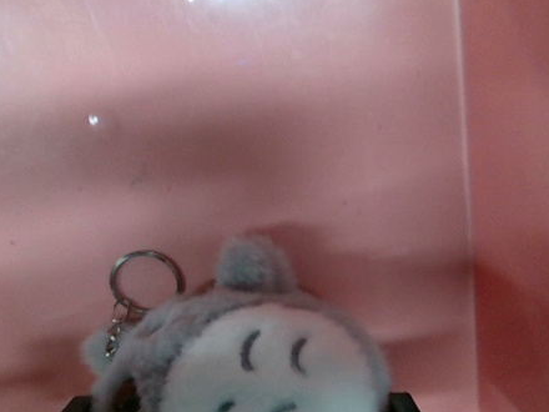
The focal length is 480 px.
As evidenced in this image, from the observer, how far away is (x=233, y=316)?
126 mm

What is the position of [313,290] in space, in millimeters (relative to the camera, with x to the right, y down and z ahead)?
(14, 30, 169)

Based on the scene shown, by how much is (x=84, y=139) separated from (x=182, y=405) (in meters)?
0.087

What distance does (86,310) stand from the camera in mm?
171

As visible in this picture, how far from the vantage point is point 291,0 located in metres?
0.139

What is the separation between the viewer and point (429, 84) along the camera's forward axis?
0.146 meters

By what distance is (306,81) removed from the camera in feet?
0.480

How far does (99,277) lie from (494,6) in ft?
0.476

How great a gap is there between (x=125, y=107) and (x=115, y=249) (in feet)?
0.157

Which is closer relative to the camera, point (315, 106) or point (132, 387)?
point (132, 387)

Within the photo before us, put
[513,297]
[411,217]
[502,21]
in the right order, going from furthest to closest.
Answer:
[411,217] → [513,297] → [502,21]

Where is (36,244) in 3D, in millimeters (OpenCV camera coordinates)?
(-81, 13, 164)

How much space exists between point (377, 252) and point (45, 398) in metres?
0.139

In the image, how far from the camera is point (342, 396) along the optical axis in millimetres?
123

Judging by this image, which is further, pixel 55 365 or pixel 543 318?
pixel 55 365

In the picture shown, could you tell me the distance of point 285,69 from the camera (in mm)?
145

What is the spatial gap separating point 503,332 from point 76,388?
15.5cm

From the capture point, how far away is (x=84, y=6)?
14.0cm

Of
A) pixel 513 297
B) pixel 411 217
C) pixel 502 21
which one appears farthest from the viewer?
pixel 411 217

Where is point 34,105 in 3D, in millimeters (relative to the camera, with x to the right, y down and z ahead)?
(-74, -31, 149)

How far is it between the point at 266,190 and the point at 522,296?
8.2 cm

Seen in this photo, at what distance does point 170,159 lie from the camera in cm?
15.4

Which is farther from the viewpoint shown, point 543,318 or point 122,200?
point 122,200
